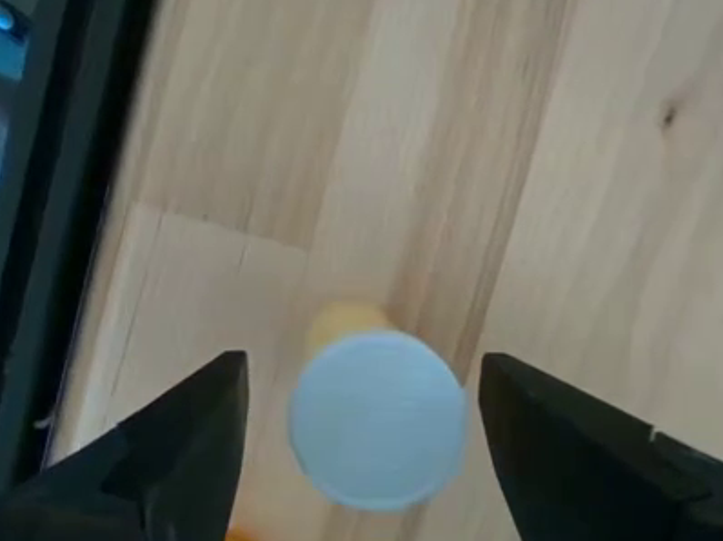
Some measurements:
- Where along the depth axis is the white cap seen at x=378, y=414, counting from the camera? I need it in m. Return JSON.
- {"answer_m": 0.090}
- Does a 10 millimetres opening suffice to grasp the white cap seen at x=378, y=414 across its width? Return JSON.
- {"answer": false}
